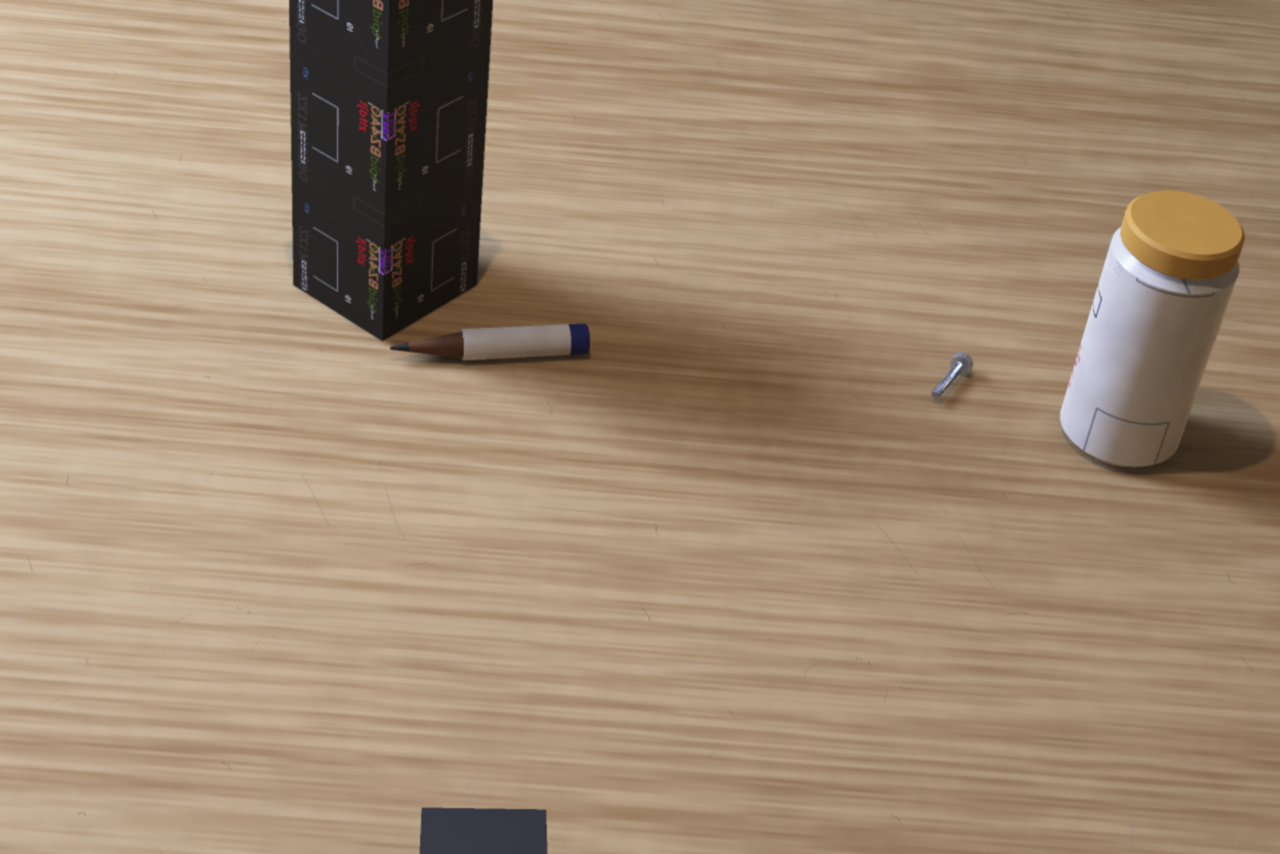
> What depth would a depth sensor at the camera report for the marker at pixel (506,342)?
around 1075 millimeters
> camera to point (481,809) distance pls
around 794 millimeters
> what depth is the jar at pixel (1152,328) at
around 1003 millimeters
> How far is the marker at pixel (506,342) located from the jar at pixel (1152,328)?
around 328 millimeters
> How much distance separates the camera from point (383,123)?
around 1001 millimeters
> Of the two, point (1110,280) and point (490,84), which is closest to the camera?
point (1110,280)
